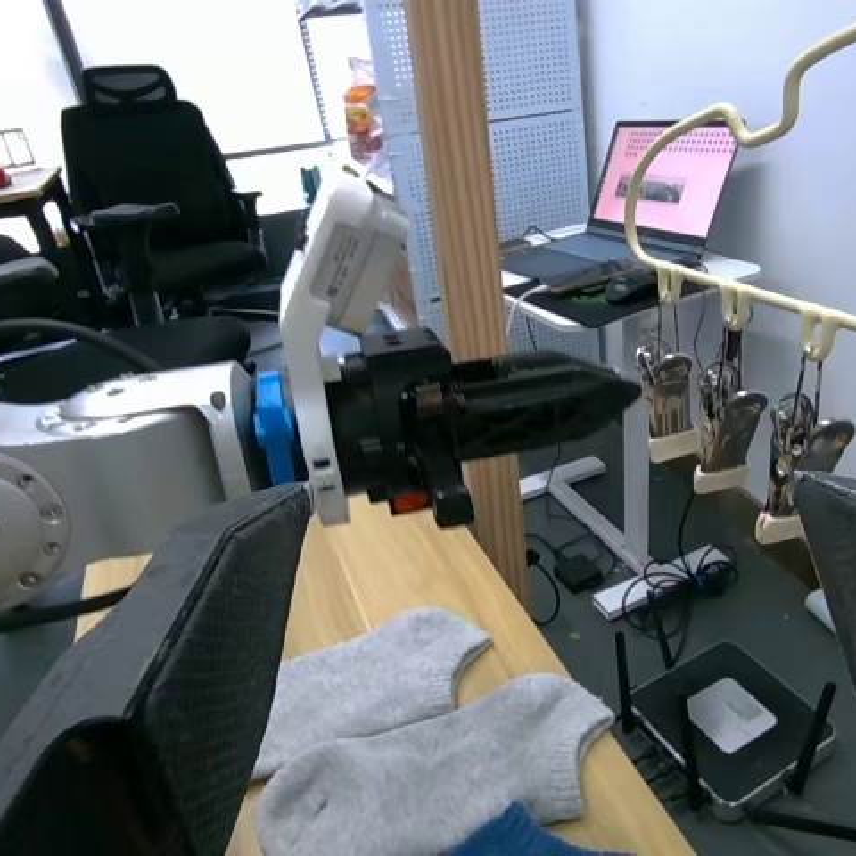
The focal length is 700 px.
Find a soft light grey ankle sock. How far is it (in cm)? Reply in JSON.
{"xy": [405, 792], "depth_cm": 36.6}
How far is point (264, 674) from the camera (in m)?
0.085
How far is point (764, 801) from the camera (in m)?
1.069
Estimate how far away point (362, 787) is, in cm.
37.3
